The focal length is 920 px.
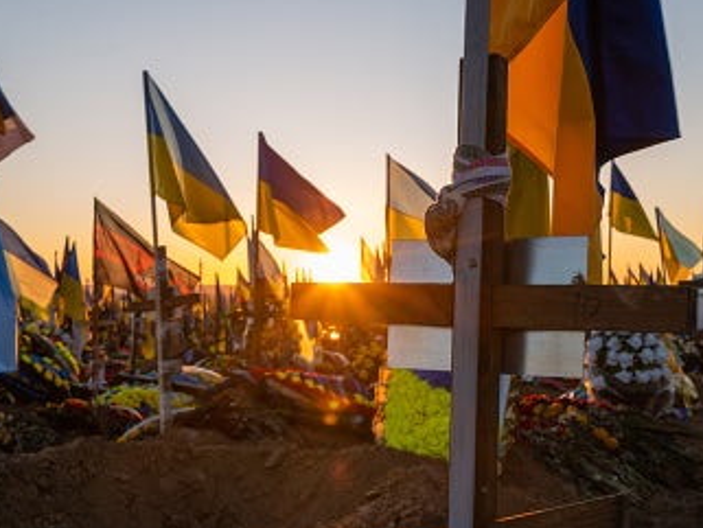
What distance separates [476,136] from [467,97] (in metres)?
0.15

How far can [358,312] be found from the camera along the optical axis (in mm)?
3307

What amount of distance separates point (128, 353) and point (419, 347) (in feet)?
85.0

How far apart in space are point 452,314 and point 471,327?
6.1 inches

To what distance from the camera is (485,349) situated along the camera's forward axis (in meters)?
3.06

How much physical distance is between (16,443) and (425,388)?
6.10m

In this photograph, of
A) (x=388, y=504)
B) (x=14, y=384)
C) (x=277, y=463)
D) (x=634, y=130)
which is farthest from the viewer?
(x=14, y=384)

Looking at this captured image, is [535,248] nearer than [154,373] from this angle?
Yes

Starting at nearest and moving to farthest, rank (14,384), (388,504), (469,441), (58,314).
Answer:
(469,441) → (388,504) → (14,384) → (58,314)

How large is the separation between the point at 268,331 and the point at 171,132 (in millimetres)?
16449

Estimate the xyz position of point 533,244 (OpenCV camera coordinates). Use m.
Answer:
(0.61, -0.07, 3.13)

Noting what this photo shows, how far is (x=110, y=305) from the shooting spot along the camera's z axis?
3191 cm

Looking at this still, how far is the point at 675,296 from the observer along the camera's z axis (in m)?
2.78

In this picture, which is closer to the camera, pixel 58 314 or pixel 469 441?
pixel 469 441

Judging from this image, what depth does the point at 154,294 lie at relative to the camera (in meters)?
10.1

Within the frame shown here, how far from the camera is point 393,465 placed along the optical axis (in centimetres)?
740

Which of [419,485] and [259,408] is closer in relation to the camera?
[419,485]

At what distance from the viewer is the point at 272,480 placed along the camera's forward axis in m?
7.51

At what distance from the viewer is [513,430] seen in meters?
9.70

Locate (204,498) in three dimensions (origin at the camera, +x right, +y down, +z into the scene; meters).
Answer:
(-1.15, 1.83, 7.18)

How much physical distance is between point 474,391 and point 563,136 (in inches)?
59.1

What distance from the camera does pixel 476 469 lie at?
306 centimetres

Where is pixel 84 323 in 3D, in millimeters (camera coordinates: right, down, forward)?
(-6358, 1409, 21838)
